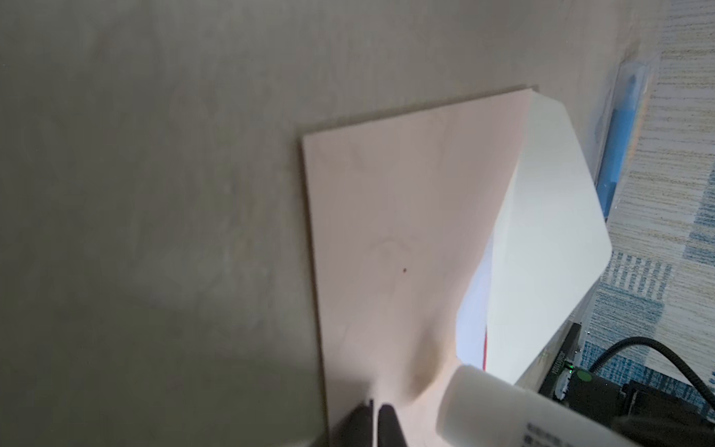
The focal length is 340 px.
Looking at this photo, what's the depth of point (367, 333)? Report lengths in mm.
roughly 87 mm
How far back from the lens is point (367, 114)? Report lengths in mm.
roughly 71 mm
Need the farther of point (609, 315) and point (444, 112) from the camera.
point (609, 315)
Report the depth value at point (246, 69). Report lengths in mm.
roughly 51 mm
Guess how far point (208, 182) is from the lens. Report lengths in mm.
roughly 51 mm
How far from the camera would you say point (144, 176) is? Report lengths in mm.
roughly 45 mm
